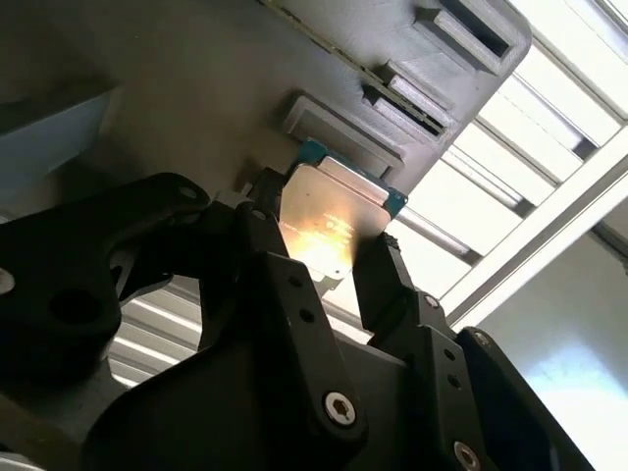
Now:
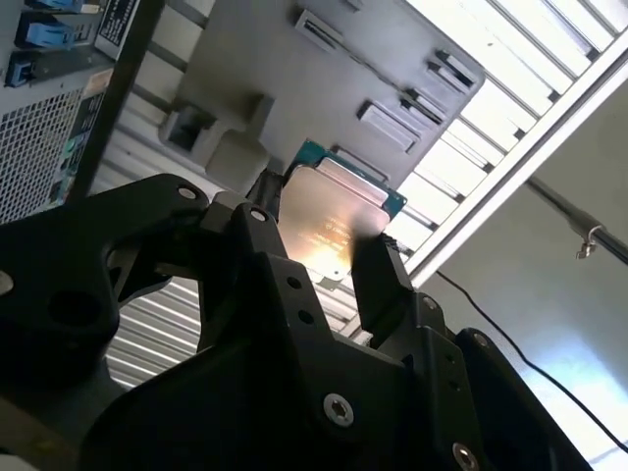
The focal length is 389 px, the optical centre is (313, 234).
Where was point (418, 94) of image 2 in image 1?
[395, 75]
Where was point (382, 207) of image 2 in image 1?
moved
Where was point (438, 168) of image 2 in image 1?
[436, 210]
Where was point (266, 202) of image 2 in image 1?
moved
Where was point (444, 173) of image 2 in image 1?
[448, 218]
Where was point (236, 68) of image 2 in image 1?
[25, 21]
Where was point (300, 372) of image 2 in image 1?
on the gripper
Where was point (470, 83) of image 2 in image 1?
[503, 50]
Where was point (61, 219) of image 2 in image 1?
on the gripper
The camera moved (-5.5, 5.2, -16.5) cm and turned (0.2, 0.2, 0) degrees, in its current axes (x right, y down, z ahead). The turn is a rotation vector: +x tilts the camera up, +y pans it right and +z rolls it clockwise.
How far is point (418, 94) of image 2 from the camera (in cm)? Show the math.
Same point in image 1: (395, 75)
Lens distortion: small
With the camera's turn undone = (395, 75) rotated by (-0.2, -0.2, 0) degrees = (393, 77)
Disparity in x = 393 - 418 = -25 px
Pixels from centre = 393 - 313 = 80 px
Depth = (focal length * move right - pixels from centre * move ahead) / disparity = (389 * (-5.5) - 80 * (-16.5)) / (-25) = (-2139.5 - (-1320)) / (-25) = -819.5 / (-25) = 32.8 cm
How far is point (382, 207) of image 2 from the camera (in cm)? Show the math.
Same point in image 1: it moved, so can't triangulate
Depth by eye: about 14.3 cm
